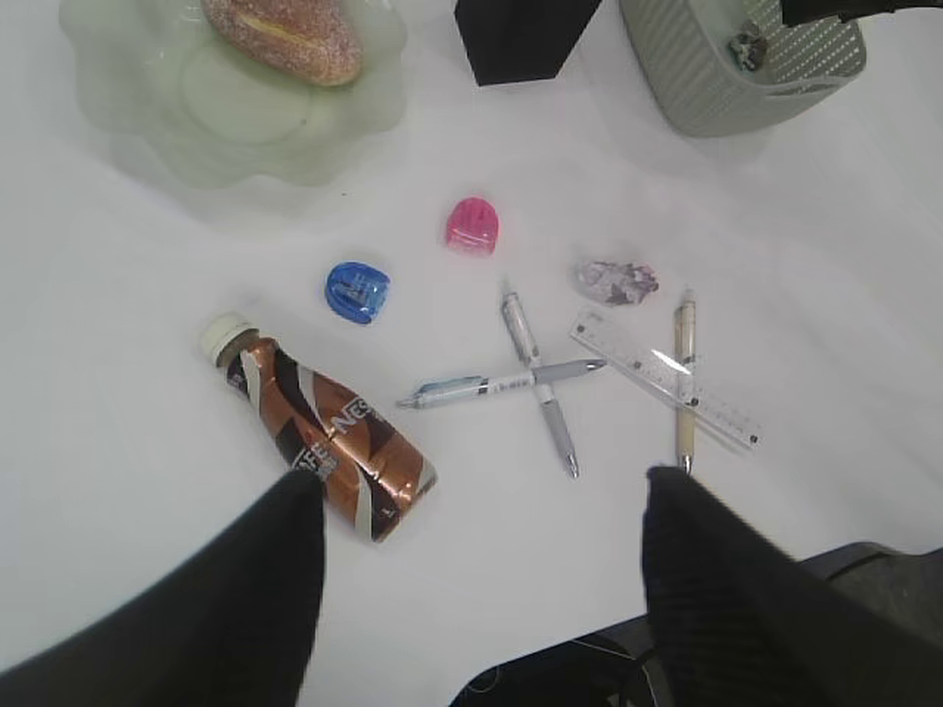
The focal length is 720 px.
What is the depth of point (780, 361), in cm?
58.3
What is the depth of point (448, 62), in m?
0.58
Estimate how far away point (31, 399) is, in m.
0.43
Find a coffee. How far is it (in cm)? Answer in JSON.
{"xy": [324, 435], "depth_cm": 41.4}
